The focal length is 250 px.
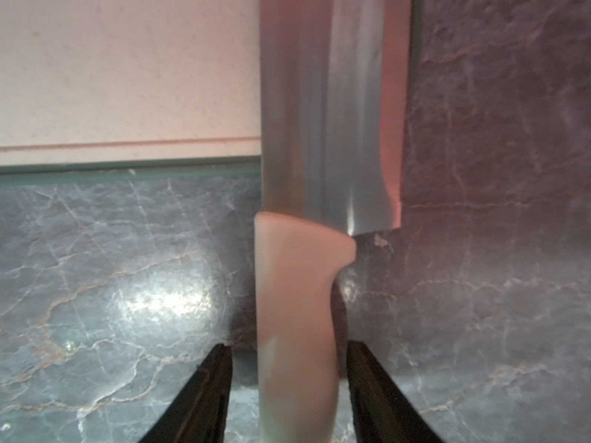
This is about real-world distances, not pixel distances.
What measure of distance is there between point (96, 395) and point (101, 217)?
2.80 inches

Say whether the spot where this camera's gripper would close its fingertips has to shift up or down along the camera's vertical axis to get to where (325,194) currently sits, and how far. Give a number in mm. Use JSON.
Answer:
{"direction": "up", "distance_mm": 58}

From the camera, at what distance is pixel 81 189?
0.086 metres

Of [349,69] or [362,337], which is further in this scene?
[362,337]

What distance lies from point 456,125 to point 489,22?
0.108 feet

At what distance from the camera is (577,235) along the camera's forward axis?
0.107m

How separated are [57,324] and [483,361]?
7.05 inches

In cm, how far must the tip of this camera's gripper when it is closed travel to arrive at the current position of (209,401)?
3.2

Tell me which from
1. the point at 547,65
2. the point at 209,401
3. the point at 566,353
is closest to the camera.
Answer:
the point at 209,401

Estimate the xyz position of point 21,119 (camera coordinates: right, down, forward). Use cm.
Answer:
(-8.7, -3.0, 7.4)

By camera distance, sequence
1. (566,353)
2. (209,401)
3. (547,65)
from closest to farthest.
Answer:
(209,401) → (547,65) → (566,353)

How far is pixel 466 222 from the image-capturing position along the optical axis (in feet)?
0.333

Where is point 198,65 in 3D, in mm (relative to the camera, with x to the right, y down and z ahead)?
(-31, -46, 77)

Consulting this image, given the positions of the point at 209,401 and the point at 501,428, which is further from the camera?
the point at 501,428

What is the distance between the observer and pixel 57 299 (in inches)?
3.64

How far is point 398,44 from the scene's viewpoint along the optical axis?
3.22 inches

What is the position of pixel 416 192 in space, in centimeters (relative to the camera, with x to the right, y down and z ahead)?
(4.6, -1.1, 9.8)

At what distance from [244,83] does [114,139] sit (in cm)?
4.6

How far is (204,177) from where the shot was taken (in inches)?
3.51

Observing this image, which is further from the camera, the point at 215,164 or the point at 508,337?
the point at 508,337

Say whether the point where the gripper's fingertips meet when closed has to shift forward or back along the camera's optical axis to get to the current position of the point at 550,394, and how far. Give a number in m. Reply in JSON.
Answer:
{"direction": "forward", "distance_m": 0.024}

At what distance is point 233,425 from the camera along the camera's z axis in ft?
0.357

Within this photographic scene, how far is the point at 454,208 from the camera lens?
0.100 meters

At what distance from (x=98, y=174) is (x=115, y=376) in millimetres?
77

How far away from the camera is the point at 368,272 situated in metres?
0.102

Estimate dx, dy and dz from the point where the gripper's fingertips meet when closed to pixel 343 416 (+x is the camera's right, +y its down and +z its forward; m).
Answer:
(0.025, 0.031, 0.017)

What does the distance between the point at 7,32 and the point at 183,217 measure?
71 mm
